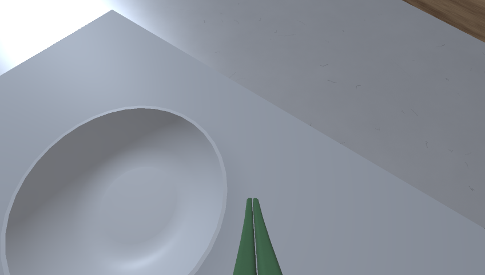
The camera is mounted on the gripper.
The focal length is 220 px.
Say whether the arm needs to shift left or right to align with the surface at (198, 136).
left
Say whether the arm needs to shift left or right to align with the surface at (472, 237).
right
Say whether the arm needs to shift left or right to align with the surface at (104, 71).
left
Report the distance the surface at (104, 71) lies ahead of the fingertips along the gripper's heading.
about 6.8 inches
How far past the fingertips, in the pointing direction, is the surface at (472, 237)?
about 1.3 inches
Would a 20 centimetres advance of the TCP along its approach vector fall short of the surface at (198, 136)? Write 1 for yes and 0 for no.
0
